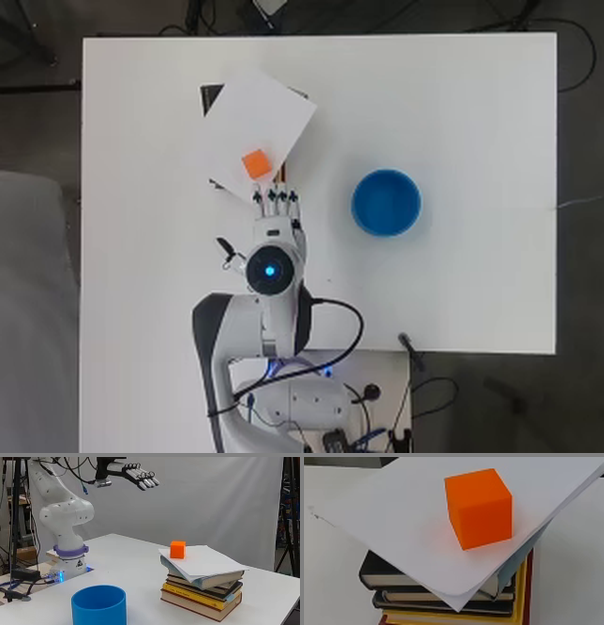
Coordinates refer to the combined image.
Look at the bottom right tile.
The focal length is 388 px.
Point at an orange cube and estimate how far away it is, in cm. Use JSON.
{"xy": [477, 507], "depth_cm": 33.3}
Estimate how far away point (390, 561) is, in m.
0.352
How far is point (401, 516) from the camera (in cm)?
39.7
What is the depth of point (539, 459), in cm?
47.0
